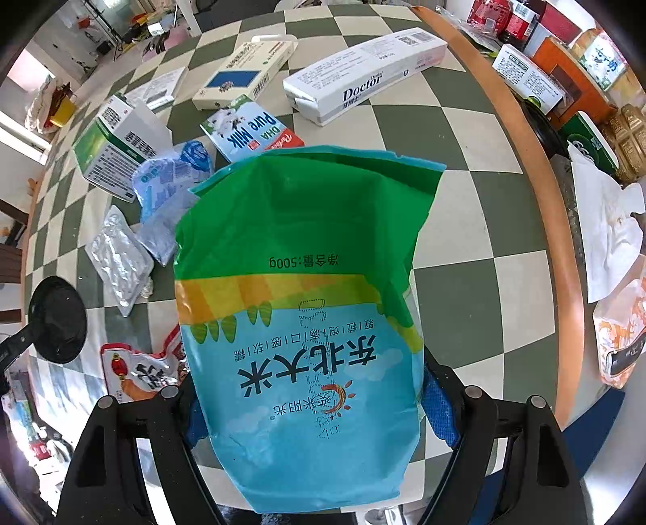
Q1. Can you estimate how far the point at (x=208, y=428) is from the point at (x=457, y=232)? (Unit: metres) No need to be exact.
A1. around 0.19 metres

Q2. does the point at (x=411, y=76) sit further than 0.084 metres away from the lens
(yes/no)
A2. yes

Q3. Distance of the point at (x=454, y=260) from the lens? (Unit: metres) No need to be exact.
A3. around 0.16 metres

Q4. Say whether the point at (x=457, y=232) is located less than 0.3 metres from the camera that shot this. (yes/no)
A4. yes

Q5. How far from the camera would you say the point at (x=251, y=90) is? (Unit: metres) No need to be exact.
A5. around 0.18 metres

Q6. Depth-wise, the point at (x=467, y=300) or the point at (x=208, y=428): which comes first?
A6. the point at (x=208, y=428)

Q7. What distance is the point at (x=357, y=97) from the camera at? (Unit: metres) No need to be exact.
A7. around 0.18 metres

